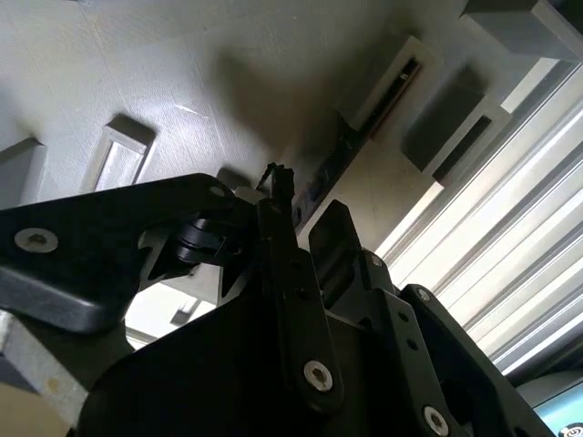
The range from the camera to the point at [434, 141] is fourteen centimetres.
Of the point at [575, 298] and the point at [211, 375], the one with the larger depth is the point at [575, 298].
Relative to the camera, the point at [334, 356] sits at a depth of seven centimetres.
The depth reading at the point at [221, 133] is fifteen centimetres.
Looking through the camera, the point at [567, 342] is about twenty-four centimetres away.
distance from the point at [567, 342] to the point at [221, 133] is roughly twenty-six centimetres
